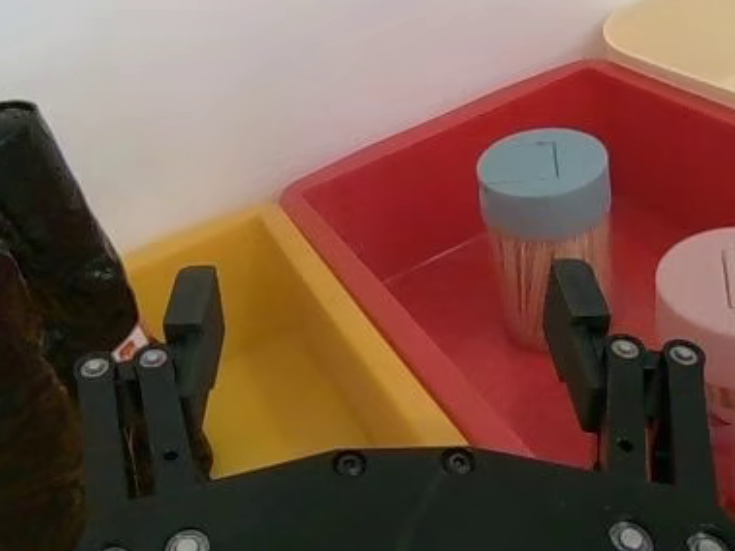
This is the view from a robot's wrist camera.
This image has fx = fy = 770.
larger camera distance the point at x=200, y=163 or the point at x=629, y=200: the point at x=629, y=200
the point at x=299, y=501 camera distance: 11.1 cm
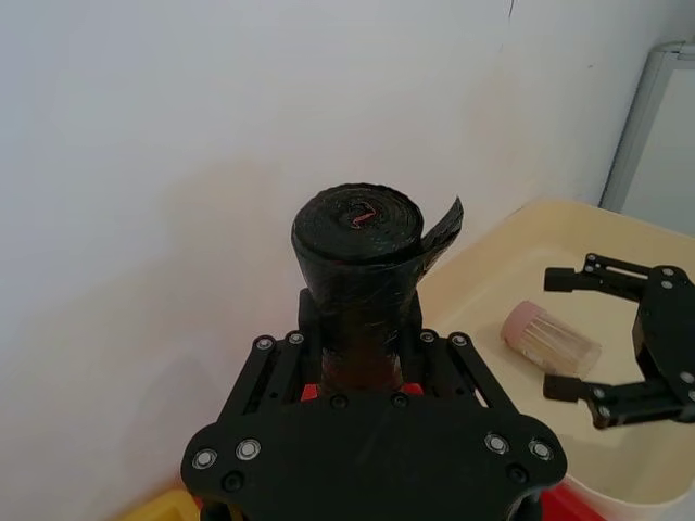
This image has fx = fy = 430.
larger camera distance the point at x=119, y=368 or the point at x=551, y=194: the point at x=551, y=194
the point at x=420, y=293 camera distance: 43.9 cm
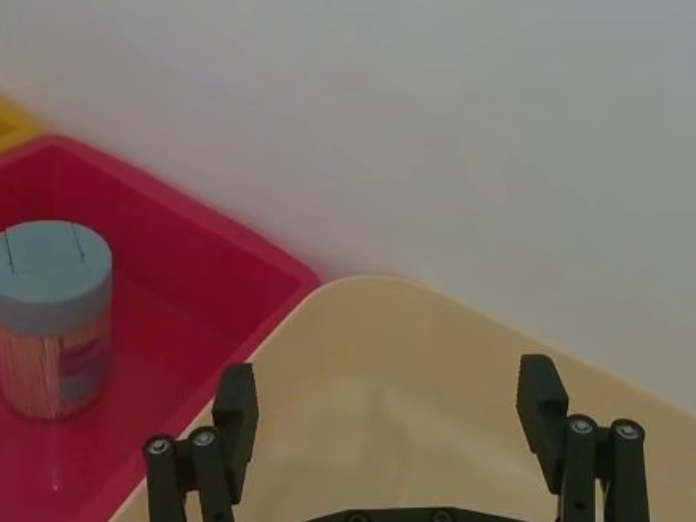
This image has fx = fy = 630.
larger camera distance the point at x=351, y=90 or the point at x=63, y=101: the point at x=63, y=101
the point at x=615, y=211 camera distance: 25.5 cm
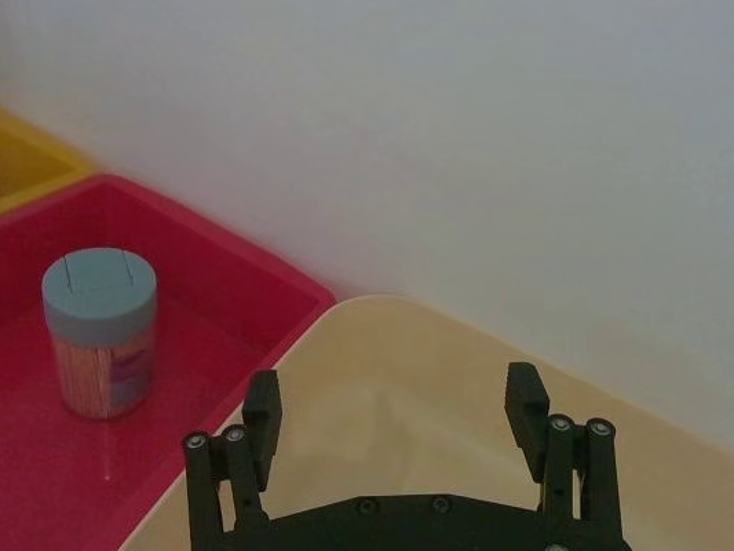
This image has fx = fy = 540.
larger camera distance the point at x=661, y=135 or the point at x=36, y=376: the point at x=36, y=376
the point at x=124, y=69 camera distance: 32.0 cm
